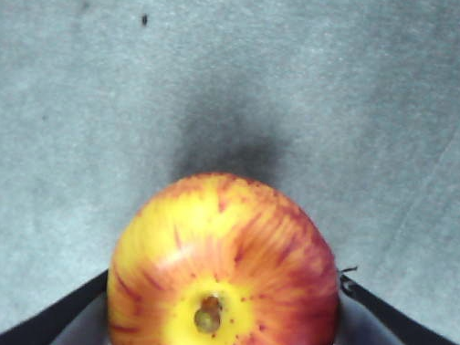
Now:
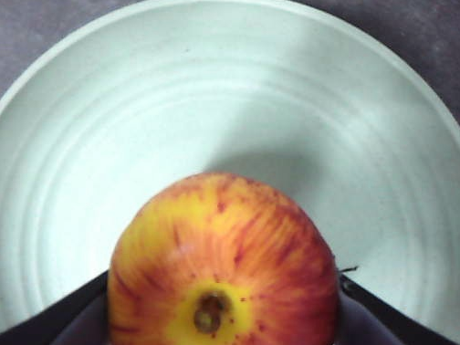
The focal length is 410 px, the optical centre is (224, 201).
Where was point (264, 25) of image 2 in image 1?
out of view
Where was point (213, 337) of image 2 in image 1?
moved
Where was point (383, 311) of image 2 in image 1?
on the gripper
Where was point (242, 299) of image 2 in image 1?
moved
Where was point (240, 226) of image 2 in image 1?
moved
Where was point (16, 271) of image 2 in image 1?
out of view
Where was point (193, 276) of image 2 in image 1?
moved
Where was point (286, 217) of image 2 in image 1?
moved
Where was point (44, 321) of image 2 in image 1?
on the gripper
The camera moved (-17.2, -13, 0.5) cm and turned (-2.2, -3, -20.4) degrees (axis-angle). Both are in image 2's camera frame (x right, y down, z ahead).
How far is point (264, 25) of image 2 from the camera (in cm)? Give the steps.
In image 1: out of view, so can't triangulate
Estimated depth ~ 14.6 cm
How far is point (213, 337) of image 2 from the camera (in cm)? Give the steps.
In image 1: it moved, so can't triangulate
Estimated depth ~ 10.0 cm
